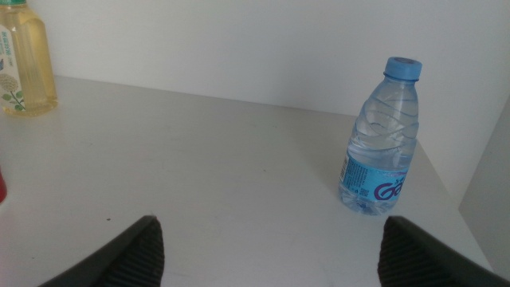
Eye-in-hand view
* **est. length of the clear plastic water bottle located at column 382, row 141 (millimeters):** 162
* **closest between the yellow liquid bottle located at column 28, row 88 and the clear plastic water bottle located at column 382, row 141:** clear plastic water bottle
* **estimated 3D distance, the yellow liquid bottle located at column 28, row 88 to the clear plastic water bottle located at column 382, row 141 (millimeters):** 477
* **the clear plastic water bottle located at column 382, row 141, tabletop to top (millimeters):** 163
